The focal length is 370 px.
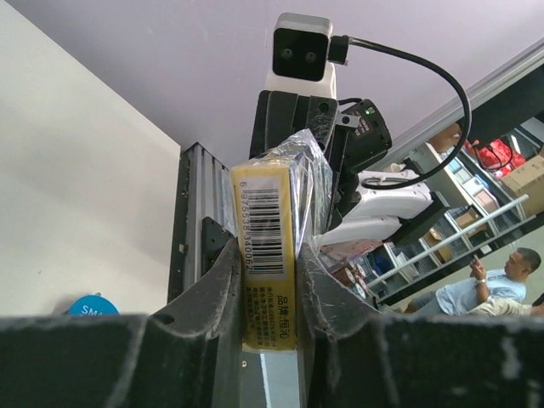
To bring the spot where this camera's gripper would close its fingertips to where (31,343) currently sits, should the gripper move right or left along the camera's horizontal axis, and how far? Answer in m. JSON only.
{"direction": "left", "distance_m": 0.021}

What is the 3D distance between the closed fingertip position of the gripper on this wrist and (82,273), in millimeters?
277

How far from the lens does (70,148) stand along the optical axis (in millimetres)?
437

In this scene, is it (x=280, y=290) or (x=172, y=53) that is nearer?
(x=280, y=290)

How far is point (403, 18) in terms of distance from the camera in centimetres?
63.1

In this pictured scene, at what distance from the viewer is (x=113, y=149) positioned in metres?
0.505

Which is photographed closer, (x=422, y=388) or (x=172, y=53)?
(x=422, y=388)

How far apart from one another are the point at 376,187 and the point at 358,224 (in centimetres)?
7.4

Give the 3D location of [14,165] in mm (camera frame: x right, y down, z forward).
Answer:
(-254, -38, 359)

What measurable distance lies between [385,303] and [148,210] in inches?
164.57

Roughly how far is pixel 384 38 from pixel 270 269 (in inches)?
25.63

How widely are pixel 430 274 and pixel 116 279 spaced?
413.8cm

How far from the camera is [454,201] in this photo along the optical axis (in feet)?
3.386

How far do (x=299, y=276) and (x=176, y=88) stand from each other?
0.633 m

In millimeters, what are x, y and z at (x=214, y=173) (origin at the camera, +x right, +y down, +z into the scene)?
(-114, -60, 729)

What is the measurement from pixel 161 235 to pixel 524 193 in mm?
3916

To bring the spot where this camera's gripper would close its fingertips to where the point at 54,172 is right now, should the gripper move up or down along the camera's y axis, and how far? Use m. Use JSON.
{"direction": "up", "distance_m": 0.053}

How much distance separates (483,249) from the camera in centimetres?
376.5

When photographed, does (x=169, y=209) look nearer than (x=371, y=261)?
Yes

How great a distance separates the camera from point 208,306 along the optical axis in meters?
0.082

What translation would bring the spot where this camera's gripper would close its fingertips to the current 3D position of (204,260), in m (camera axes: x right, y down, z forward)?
(-0.093, 0.060, 0.357)

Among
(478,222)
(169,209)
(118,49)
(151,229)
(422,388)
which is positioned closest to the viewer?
(422,388)

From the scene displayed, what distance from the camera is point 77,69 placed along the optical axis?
0.545 meters

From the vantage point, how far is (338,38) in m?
0.267

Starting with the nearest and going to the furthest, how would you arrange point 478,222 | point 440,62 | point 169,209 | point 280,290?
point 280,290
point 169,209
point 440,62
point 478,222

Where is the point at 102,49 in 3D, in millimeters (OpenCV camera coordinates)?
(-280, -254, 601)

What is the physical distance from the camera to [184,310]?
3.10 inches
